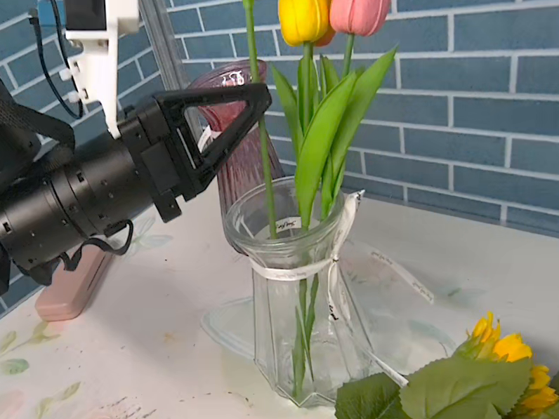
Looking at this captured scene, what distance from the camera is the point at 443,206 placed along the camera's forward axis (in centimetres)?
67.6

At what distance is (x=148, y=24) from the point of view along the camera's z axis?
0.815 meters

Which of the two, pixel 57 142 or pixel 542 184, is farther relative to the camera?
pixel 542 184

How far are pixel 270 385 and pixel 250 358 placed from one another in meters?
0.068

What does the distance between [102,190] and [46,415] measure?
334 millimetres

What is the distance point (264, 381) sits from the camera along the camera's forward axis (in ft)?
1.569

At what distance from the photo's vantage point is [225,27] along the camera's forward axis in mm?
756

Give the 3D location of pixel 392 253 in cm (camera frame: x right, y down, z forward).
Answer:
(12.8, 5.4, 60.7)

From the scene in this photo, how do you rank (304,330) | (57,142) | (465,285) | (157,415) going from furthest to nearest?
(465,285)
(157,415)
(304,330)
(57,142)

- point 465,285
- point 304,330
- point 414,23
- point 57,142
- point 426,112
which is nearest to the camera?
point 57,142

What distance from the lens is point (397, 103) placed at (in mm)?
647

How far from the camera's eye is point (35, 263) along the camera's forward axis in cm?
29.4

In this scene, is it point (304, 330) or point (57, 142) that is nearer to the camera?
point (57, 142)

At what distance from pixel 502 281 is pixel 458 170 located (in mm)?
152

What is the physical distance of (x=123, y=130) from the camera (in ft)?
0.975

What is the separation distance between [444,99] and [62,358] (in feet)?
1.780

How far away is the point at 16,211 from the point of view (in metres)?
0.278

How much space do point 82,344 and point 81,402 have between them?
0.096 m

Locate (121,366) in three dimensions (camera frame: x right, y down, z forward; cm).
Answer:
(-18.9, 17.5, 52.5)

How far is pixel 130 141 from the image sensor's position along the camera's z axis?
0.297 m

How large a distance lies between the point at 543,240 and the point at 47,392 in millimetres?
580

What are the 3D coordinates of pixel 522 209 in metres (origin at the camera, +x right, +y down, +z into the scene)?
(0.266, 0.006, 0.616)

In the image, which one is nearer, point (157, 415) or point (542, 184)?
point (157, 415)
